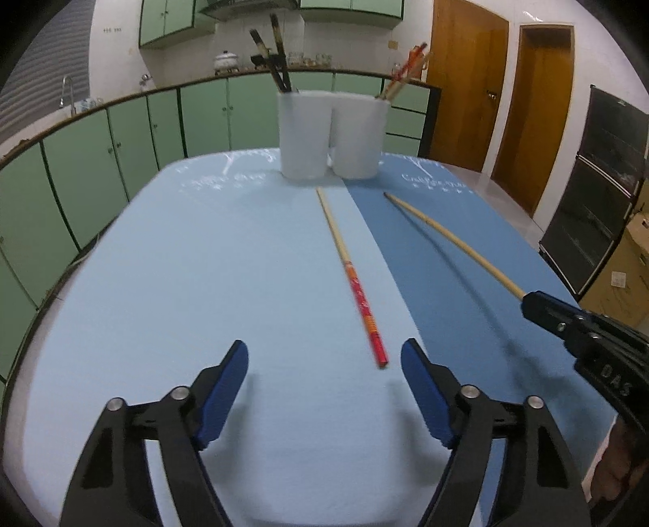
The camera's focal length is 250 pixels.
Point x=385, y=115 appears at a camera distance of 28 cm.
Point x=368, y=445 appears at a camera distance of 11 cm.
Point x=164, y=170 appears at a camera distance of 36 cm.
Point x=516, y=168 appears at a camera distance of 190 cm.
Point x=187, y=100 appears at a camera distance of 147 cm.
